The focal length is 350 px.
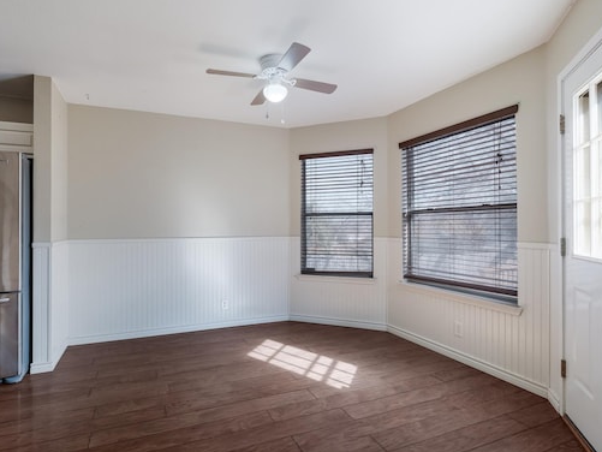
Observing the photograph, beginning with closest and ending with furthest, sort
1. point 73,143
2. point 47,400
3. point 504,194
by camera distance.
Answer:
1. point 47,400
2. point 504,194
3. point 73,143

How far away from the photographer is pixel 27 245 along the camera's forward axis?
276cm

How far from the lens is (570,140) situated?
218 centimetres

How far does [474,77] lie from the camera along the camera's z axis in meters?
3.04

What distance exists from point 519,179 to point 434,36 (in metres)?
1.21

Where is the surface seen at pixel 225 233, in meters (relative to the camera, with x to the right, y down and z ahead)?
(-0.92, 0.10, 4.16)

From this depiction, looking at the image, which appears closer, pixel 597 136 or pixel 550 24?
pixel 597 136

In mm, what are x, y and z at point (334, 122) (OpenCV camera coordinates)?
(392, -1242, 4225)

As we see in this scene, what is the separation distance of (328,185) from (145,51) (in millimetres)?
2475

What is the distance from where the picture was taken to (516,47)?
258cm

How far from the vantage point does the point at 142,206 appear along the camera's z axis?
3746 mm

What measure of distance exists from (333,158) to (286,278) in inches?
63.6

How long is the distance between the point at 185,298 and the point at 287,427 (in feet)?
7.47

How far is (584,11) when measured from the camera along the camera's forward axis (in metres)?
2.00

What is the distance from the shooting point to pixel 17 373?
256cm

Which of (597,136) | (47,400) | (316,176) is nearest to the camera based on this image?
(597,136)

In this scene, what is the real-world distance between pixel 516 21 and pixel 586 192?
114cm

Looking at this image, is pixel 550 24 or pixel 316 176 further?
pixel 316 176

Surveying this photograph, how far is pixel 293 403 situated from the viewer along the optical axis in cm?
234

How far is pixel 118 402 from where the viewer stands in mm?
2302

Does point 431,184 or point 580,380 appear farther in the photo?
point 431,184

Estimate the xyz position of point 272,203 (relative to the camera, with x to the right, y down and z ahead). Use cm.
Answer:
(-38, -28, 441)

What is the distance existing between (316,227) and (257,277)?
96 centimetres
